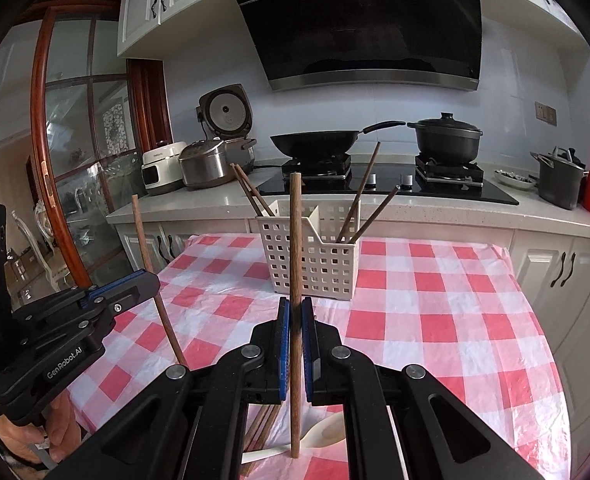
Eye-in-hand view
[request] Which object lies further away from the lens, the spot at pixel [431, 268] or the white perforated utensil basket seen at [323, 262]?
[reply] spot at pixel [431, 268]
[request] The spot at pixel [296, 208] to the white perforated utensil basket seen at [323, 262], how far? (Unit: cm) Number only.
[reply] 25.4
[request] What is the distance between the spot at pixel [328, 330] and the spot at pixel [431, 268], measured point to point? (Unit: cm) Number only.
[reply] 41.5
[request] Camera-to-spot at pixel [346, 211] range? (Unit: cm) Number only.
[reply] 39.0
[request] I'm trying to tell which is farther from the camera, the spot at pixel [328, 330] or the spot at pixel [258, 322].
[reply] spot at pixel [258, 322]
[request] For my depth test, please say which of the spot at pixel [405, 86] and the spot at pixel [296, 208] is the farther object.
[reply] spot at pixel [405, 86]
